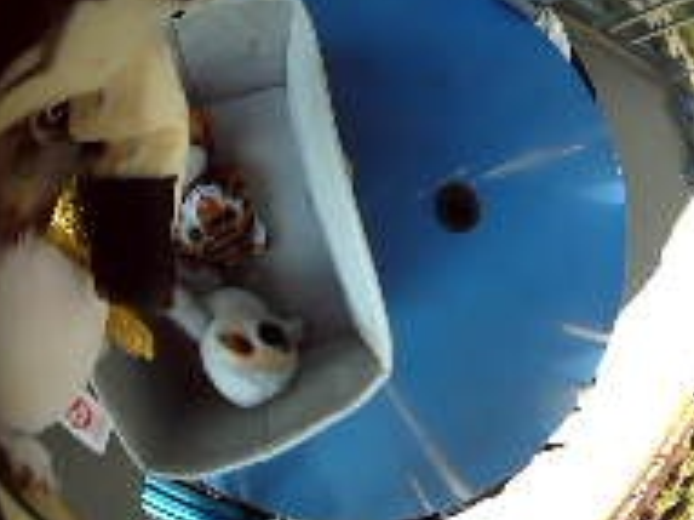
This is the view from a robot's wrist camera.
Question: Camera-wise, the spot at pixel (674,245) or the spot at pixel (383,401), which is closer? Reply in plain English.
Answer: In this photo, of the spot at pixel (674,245) and the spot at pixel (383,401), the one closer to the camera is the spot at pixel (383,401).

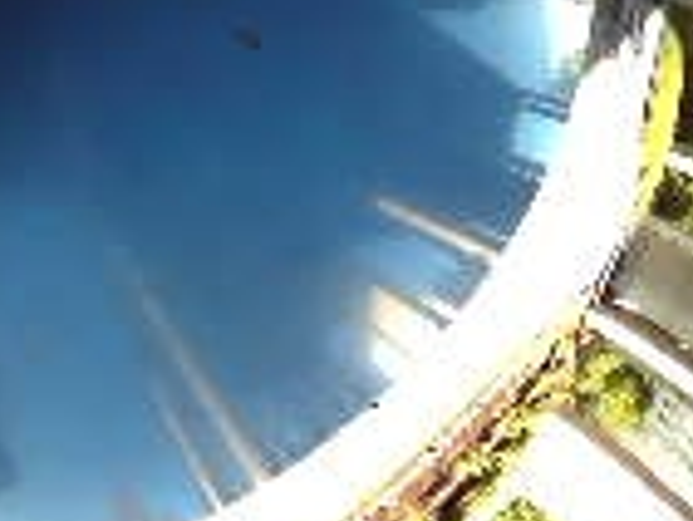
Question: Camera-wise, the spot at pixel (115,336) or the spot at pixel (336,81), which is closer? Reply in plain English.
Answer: In this photo, of the spot at pixel (115,336) and the spot at pixel (336,81), the one closer to the camera is the spot at pixel (115,336).

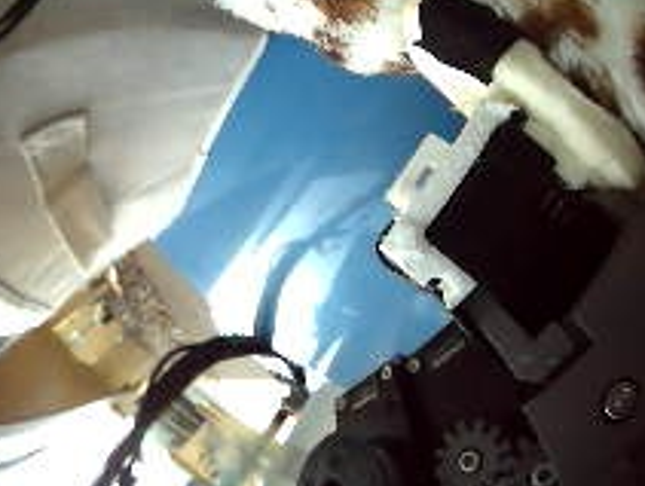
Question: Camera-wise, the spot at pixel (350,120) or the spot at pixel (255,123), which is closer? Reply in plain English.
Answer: In this photo, of the spot at pixel (350,120) and the spot at pixel (255,123), the one closer to the camera is the spot at pixel (350,120).

